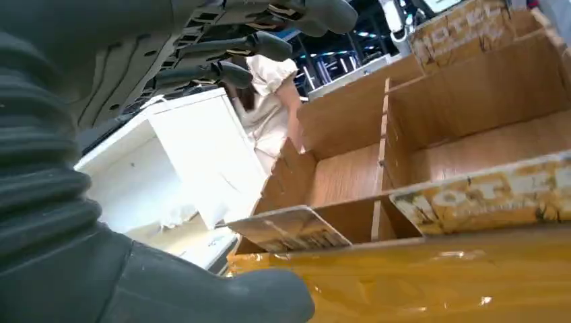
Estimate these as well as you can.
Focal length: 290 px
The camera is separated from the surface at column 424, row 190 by 10 cm.
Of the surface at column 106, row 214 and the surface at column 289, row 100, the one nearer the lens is the surface at column 106, row 214.
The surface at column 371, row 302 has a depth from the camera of 15 cm.
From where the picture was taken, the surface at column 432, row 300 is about 13 cm away.
